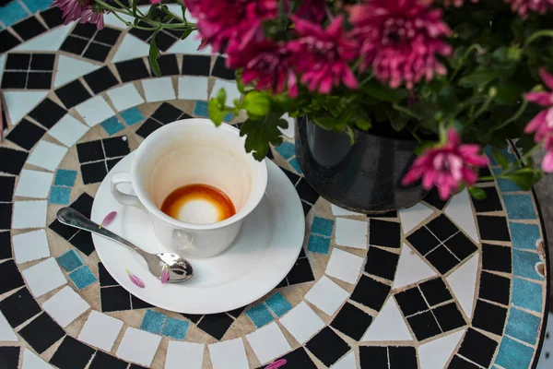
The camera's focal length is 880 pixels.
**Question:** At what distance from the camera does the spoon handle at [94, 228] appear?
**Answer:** Its depth is about 64.6 centimetres.

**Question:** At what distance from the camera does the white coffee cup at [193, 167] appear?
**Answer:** Its depth is about 67.1 centimetres.

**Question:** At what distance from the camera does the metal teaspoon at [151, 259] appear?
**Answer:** Its depth is about 64.0 centimetres.

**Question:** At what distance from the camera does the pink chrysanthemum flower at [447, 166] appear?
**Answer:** Its depth is about 45.7 centimetres.

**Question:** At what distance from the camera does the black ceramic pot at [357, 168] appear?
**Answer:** Its depth is about 63.8 centimetres.

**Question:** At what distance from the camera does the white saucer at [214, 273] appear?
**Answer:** Its depth is about 64.4 centimetres.

